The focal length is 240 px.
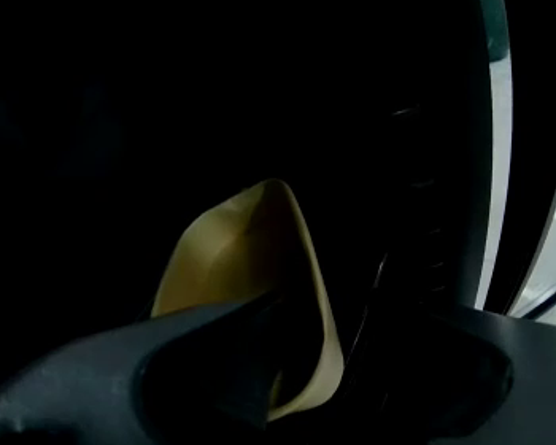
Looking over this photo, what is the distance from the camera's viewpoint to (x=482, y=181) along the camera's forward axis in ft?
0.500

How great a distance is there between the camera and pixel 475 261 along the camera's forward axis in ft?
0.768

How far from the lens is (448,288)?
0.296 m

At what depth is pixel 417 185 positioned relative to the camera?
0.607 ft

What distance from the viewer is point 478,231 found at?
7.69 inches

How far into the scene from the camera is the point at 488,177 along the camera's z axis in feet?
0.482

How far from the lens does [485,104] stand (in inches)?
4.20
